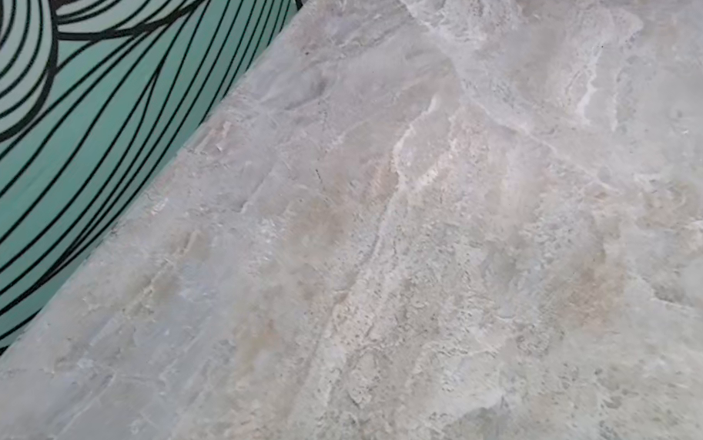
I'd like the distance from the camera to the spot at pixel [35, 189]. Answer: 30.7 centimetres.
Hey, which is nearer the camera, the spot at pixel [155, 230] or the spot at pixel [557, 226]? Answer: The spot at pixel [557, 226].
How far does the camera sit from the spot at pixel [101, 25]? Answer: 33.5 centimetres.
